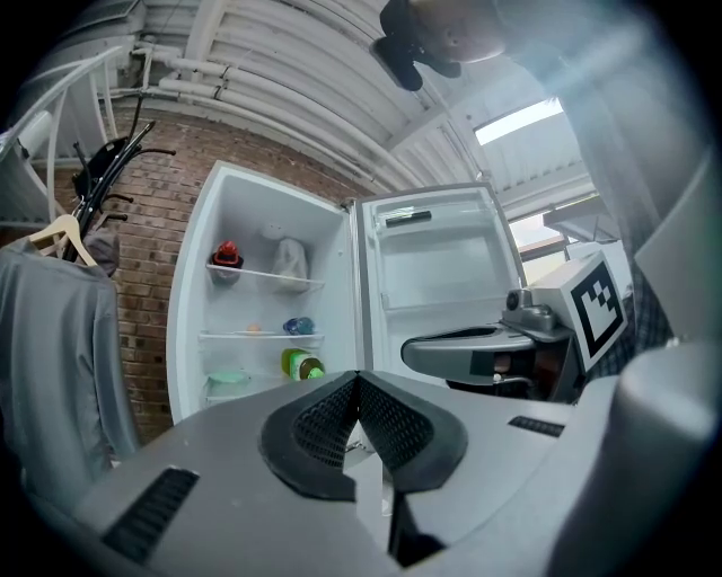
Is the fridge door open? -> Yes, the fridge door is open.
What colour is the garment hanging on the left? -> Grey.
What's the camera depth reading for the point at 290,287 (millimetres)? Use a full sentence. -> The estimated depth of the point at 290,287 from the camera is 709 mm.
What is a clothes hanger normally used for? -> It is used for hanging up clothes.
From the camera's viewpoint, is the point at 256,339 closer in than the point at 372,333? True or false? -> false
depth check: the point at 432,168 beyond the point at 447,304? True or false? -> true
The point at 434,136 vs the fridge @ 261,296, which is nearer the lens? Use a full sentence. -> Looking at the point at 434,136 and the fridge @ 261,296, the camera sits closer to the fridge @ 261,296.
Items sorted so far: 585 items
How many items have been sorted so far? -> 585 items.
